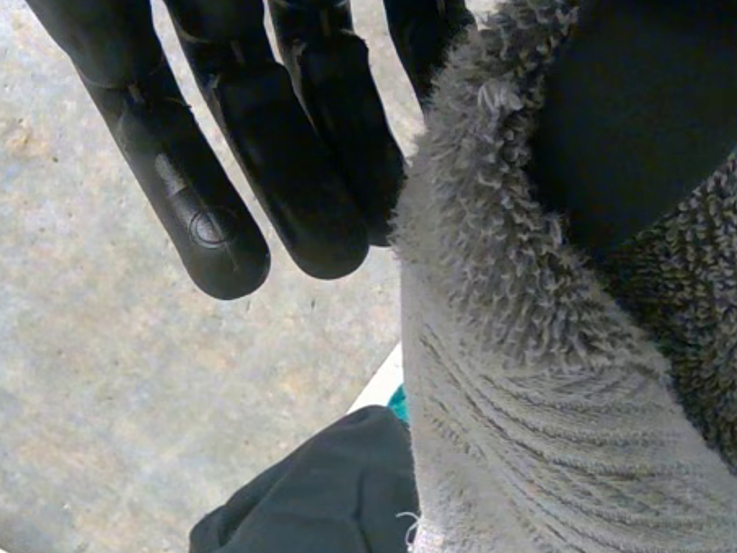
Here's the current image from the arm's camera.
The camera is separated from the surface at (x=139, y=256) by 62.6 centimetres.
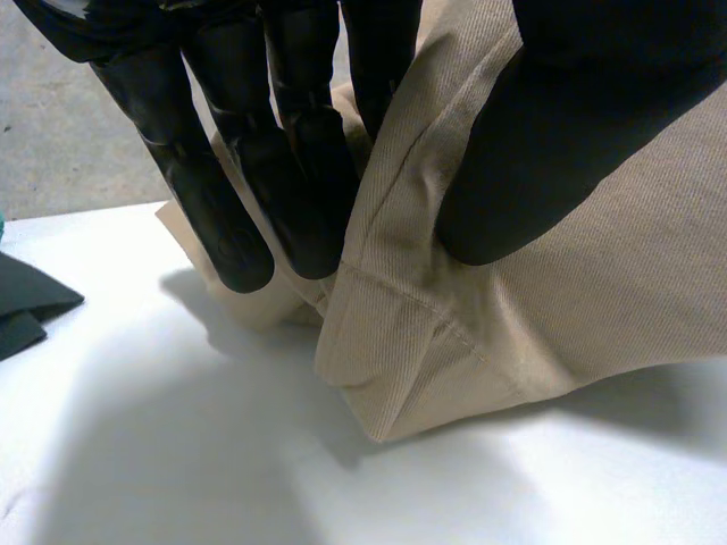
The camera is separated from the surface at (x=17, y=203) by 50.9 centimetres.
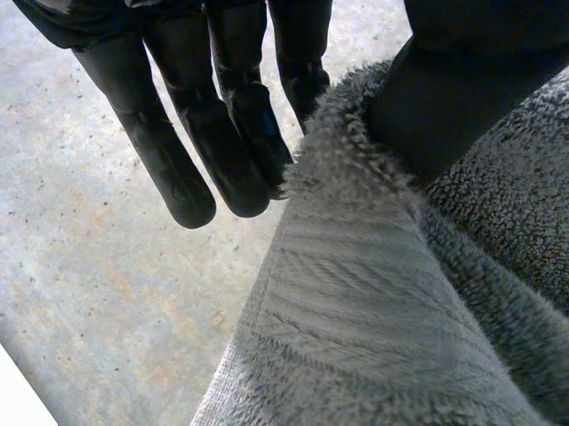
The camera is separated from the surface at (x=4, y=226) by 69.5 centimetres.
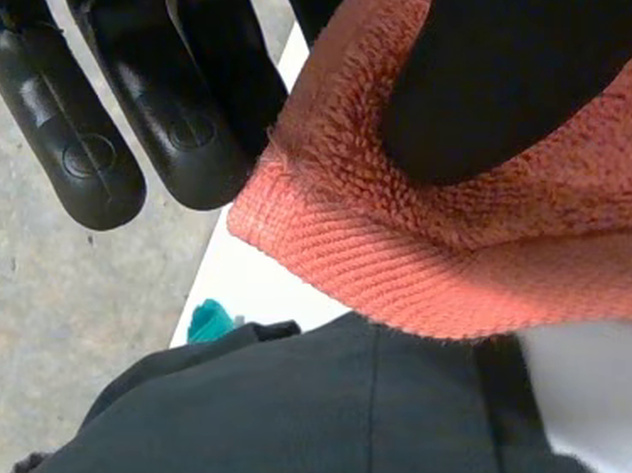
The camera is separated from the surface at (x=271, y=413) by 19.5 centimetres.
